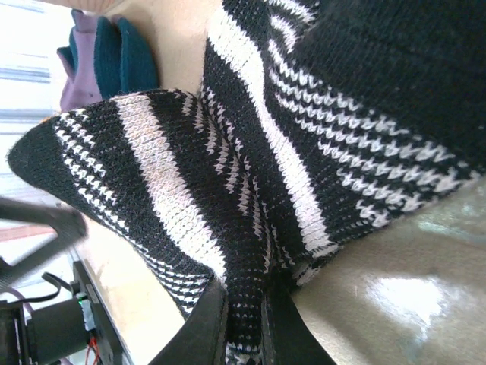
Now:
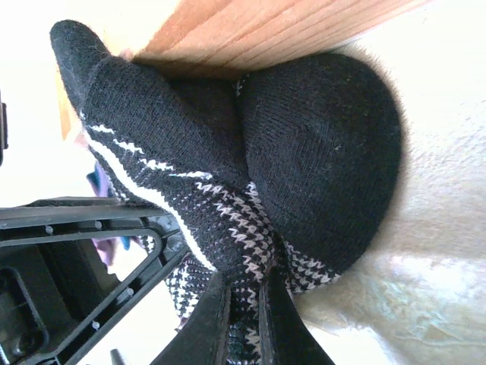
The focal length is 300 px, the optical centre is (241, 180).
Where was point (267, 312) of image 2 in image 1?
on the gripper
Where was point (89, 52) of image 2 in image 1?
moved
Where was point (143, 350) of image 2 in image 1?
[115, 266]
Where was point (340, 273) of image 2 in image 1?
on the gripper
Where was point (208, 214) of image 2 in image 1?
moved
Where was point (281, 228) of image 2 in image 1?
moved
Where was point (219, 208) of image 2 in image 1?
moved
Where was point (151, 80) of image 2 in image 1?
moved
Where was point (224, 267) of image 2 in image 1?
moved
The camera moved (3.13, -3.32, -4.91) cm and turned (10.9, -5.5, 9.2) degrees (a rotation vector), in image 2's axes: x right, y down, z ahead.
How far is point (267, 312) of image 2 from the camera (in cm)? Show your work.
In image 1: it moves with the camera, so can't triangulate
Depth by eye ≈ 6.3 cm
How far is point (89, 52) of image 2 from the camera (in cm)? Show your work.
In image 1: it moved, so can't triangulate
Depth by eye ≈ 7.6 cm
